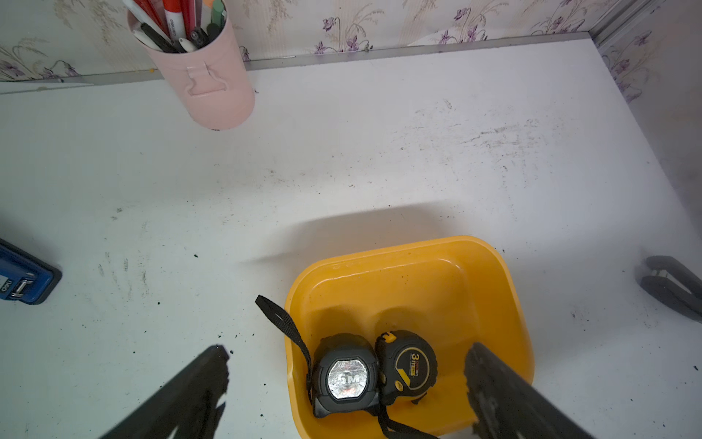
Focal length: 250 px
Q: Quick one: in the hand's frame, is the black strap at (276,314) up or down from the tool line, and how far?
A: 3.6 inches down
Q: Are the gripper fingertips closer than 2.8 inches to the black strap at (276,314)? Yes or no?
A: no
